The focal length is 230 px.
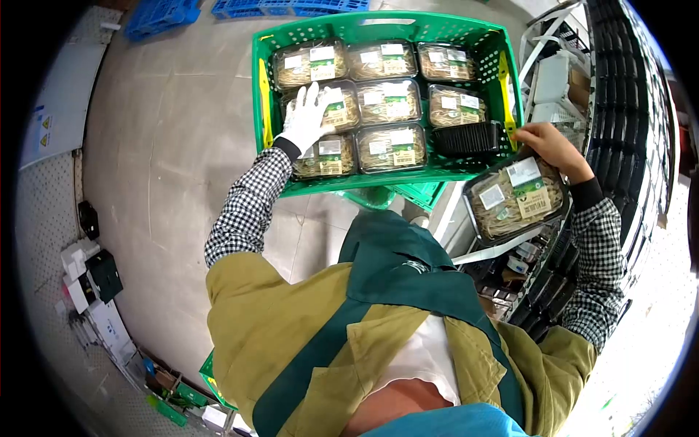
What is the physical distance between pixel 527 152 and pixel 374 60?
0.426 metres

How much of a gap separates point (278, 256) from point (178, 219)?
97.0 cm

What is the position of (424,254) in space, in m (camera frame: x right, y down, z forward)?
(0.148, 0.077, 0.514)

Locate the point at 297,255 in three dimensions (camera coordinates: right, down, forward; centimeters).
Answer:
(-43.5, 22.8, 148.7)

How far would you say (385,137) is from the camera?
1.777 ft

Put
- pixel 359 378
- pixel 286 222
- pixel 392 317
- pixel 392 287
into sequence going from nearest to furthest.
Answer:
pixel 359 378 < pixel 392 317 < pixel 392 287 < pixel 286 222

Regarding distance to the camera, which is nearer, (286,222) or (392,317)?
(392,317)

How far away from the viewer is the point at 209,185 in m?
1.324

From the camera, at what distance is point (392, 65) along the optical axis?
0.476 meters

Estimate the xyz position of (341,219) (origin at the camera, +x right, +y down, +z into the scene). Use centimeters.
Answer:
(-12.3, -1.1, 142.8)

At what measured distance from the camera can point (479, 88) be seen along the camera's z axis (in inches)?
20.98

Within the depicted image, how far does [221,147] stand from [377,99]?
4.094 ft

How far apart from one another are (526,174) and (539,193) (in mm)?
36

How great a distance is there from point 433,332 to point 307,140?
38.8 centimetres

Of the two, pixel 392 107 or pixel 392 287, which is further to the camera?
pixel 392 107

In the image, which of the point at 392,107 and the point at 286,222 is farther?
the point at 286,222

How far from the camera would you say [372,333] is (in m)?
0.192

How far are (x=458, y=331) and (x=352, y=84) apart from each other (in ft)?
1.692

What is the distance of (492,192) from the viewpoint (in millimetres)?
334

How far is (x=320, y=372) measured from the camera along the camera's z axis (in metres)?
0.161

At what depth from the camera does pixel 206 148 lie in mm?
1206

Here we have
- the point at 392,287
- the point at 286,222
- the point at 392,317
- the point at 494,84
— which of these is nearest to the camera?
the point at 392,317

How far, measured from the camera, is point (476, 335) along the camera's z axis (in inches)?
8.09
